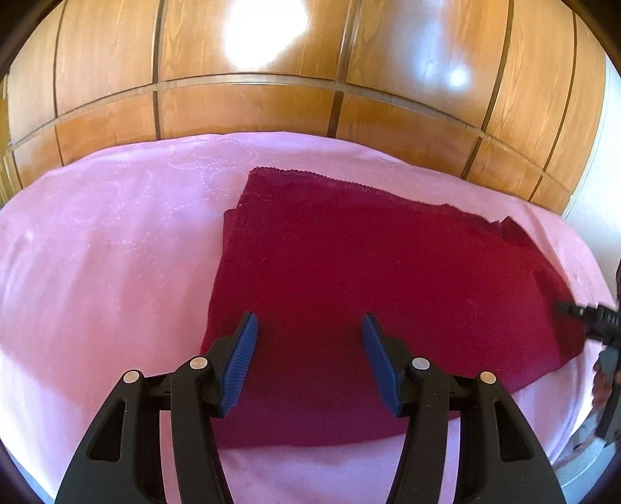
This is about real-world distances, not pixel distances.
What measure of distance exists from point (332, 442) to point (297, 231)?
0.155 meters

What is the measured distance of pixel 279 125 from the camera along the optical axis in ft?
1.429

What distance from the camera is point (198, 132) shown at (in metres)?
0.417

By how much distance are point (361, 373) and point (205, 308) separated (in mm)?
113

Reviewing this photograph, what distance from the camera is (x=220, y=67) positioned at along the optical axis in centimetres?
32.8

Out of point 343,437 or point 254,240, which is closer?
point 343,437

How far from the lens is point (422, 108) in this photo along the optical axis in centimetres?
41.1

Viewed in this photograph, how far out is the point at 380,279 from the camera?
0.170 metres

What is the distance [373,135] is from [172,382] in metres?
0.536

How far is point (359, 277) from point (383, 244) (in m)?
0.043

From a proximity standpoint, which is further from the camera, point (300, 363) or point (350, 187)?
point (350, 187)

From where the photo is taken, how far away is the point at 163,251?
0.185m

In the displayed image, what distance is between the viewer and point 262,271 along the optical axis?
162mm

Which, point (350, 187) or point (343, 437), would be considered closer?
point (343, 437)

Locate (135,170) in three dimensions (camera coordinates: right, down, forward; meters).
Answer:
(-0.285, -0.141, 0.290)

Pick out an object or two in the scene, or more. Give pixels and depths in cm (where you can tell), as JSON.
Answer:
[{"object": "wooden panelled wall", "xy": [252, 109], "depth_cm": 40.3}, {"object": "pink bedsheet", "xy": [97, 271]}, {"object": "red garment", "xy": [369, 279], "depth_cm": 16.9}]

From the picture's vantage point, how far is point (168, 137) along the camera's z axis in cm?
40.8

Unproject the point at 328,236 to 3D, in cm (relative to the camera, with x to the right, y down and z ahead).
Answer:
(1.4, -1.7, 19.5)
